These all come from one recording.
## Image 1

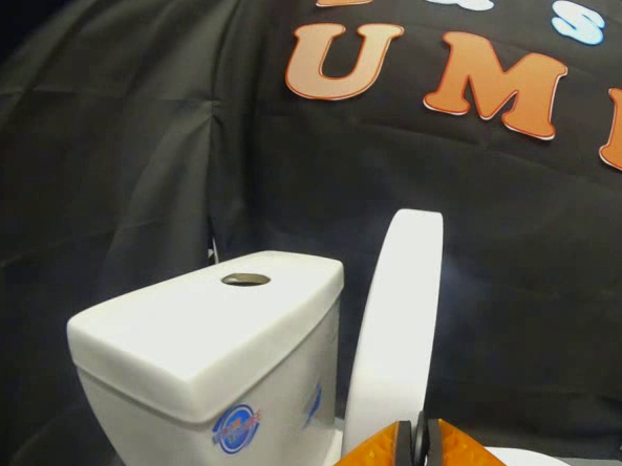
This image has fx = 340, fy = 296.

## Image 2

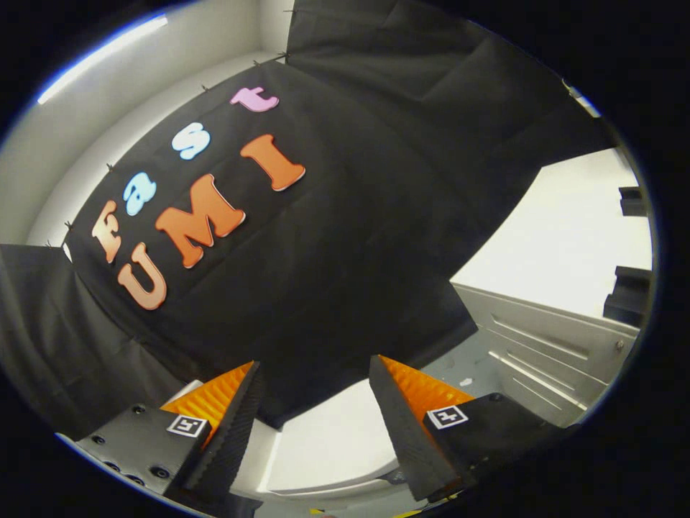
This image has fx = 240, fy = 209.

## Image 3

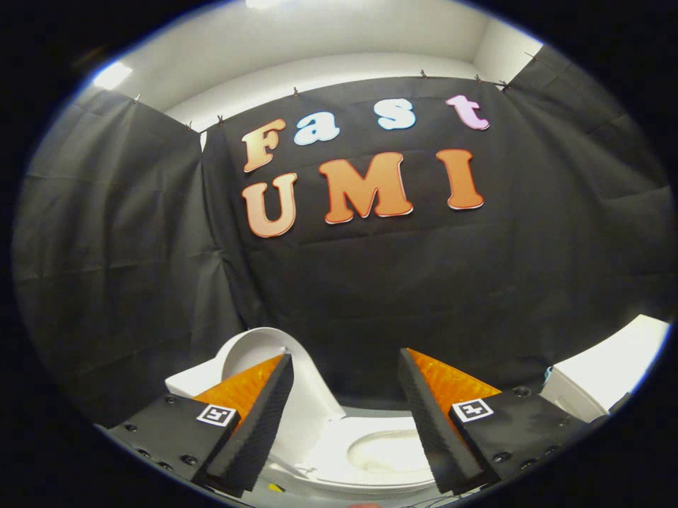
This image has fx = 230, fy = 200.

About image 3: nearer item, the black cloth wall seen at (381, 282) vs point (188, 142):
black cloth wall seen at (381, 282)
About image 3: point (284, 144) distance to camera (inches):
47
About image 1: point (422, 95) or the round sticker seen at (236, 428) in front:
round sticker seen at (236, 428)
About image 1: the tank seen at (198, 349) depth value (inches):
7
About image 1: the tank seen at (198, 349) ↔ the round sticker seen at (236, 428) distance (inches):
3
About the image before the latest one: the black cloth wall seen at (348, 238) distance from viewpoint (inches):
40
